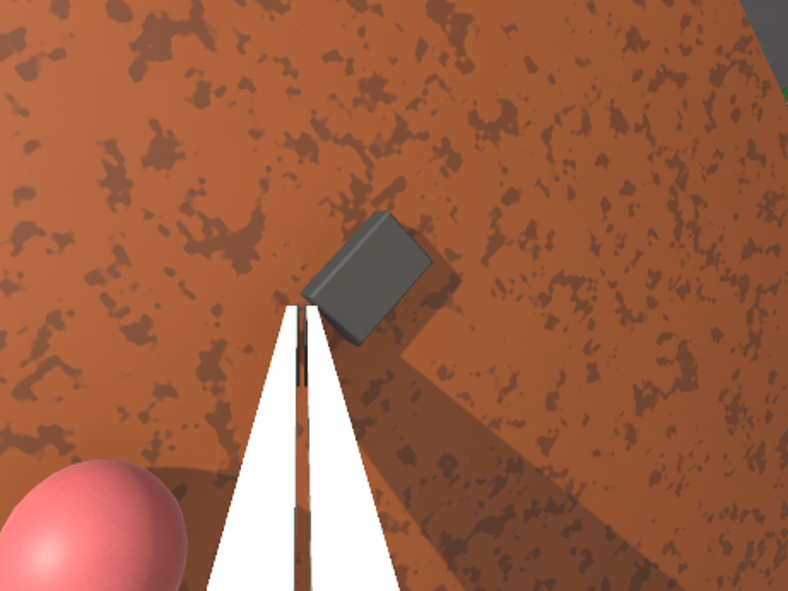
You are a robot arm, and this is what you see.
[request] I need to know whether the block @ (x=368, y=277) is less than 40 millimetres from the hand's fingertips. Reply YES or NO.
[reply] YES
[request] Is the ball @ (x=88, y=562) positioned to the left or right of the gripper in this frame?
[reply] To line up with the ball @ (x=88, y=562), the gripper must shift left.
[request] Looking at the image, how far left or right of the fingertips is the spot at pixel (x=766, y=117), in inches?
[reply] With respect to the gripper tips, the lateral displacement of the spot at pixel (x=766, y=117) is 7.4 inches right.
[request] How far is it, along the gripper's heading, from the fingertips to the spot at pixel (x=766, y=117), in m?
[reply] The approach depth from the fingertips to the spot at pixel (x=766, y=117) is about 0.093 metres.
